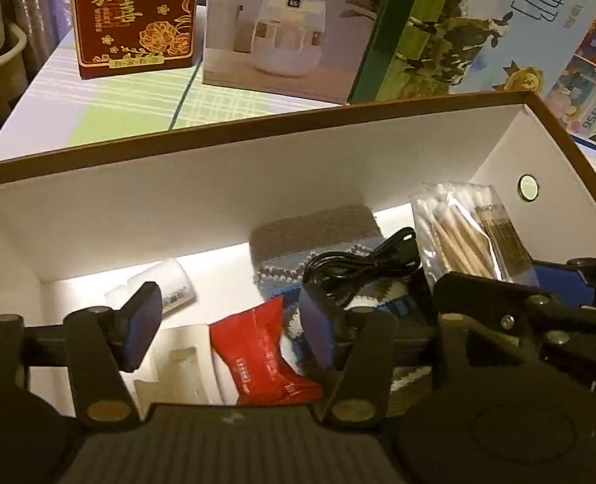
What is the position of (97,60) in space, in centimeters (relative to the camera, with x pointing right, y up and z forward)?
(-17.1, 15.5, 30.7)

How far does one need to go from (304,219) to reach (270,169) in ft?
0.215

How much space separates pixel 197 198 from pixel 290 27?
0.574 feet

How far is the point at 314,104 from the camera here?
36.5 centimetres

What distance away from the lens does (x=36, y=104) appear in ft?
0.973

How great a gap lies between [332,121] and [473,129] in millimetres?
122

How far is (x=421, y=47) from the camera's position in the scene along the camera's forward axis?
0.311 metres

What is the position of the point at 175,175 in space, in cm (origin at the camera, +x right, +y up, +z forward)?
(-5.7, 3.0, 18.7)

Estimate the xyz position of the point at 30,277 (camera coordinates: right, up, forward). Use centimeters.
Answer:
(-15.2, -2.4, 20.6)

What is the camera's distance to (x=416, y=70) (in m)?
0.333

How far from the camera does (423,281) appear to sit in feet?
0.857

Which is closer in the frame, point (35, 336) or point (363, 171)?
point (35, 336)

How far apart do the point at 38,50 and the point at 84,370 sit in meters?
1.544

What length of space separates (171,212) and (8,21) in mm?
1383

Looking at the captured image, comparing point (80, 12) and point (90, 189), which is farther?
point (80, 12)

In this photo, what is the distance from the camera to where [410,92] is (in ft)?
1.167

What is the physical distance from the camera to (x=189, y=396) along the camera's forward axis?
0.722 feet

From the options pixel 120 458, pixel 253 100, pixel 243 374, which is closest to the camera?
pixel 120 458

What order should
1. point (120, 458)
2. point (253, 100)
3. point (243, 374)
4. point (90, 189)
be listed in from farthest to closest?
point (253, 100)
point (243, 374)
point (90, 189)
point (120, 458)

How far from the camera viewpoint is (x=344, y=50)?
0.318 m

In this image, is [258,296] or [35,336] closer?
[35,336]

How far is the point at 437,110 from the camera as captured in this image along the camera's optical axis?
225 mm

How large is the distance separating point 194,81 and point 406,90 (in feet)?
0.628
